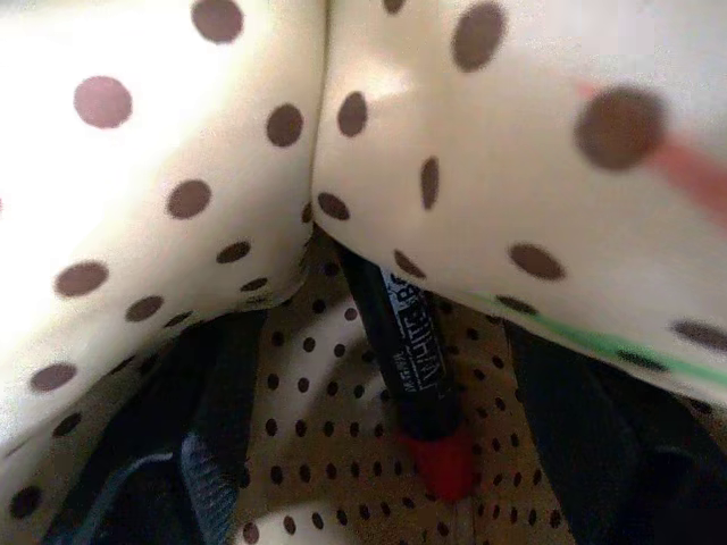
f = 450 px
Is pixel (360, 378) out past 11 inches from the camera? True or false?
false

Find the distance between the marker @ (411, 380) and the camera. No need to be exact.
4 inches

Who is nearer to the camera, pixel (649, 460) or pixel (466, 519)?
pixel (649, 460)

How far off is pixel (275, 189) from pixel (360, 378)? No need to be exact.
3 inches

